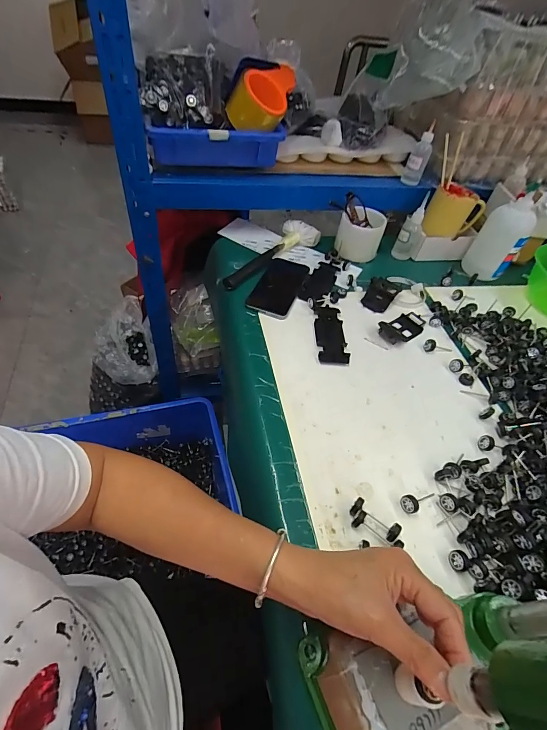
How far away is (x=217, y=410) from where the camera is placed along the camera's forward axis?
118.2 centimetres

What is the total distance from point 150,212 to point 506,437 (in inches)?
27.51

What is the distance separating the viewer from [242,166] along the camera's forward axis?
2.258 ft

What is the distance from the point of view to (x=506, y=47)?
2.138 feet

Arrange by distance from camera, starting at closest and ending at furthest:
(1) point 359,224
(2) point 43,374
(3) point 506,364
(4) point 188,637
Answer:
(4) point 188,637 → (3) point 506,364 → (1) point 359,224 → (2) point 43,374

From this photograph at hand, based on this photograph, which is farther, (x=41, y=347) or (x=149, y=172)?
(x=41, y=347)

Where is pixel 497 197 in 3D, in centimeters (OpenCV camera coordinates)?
(47.8, -35.5, 80.0)

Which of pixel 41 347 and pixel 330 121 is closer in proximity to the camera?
pixel 330 121

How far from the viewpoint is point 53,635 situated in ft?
0.681

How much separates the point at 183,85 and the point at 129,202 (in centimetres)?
21.3

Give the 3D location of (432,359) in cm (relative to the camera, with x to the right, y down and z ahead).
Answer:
(25.4, -0.5, 57.9)

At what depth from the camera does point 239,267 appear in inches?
26.94

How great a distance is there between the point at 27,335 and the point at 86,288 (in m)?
0.424

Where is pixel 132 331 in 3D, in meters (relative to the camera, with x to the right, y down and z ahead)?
(-0.523, -0.116, 1.275)

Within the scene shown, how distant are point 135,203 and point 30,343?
48.33 inches

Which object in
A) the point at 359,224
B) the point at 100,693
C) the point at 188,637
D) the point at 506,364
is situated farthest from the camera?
the point at 359,224

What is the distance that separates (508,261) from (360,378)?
17.50 inches

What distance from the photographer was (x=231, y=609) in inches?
20.07

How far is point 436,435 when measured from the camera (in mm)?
476

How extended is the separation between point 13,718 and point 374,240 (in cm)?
77.9

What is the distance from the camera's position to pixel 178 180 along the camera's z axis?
2.161 ft

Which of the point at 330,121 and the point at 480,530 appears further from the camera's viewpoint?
the point at 330,121

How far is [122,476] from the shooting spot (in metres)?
0.306
